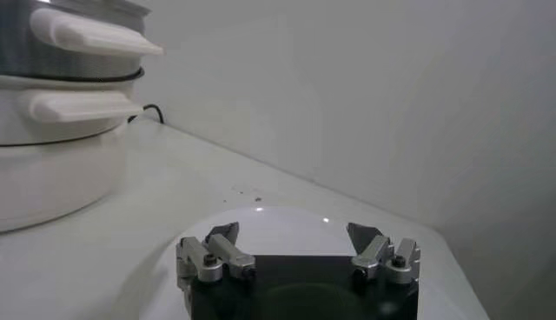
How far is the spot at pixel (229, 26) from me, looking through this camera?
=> ~54.1 cm
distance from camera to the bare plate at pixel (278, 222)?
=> ~38.2 cm
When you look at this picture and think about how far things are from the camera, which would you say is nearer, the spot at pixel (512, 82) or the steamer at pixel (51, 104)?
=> the steamer at pixel (51, 104)
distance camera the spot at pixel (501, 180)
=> ~48.1 cm
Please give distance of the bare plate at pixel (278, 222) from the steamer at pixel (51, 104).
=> ~27.0 cm
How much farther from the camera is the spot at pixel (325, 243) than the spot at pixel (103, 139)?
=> ~8.7 cm
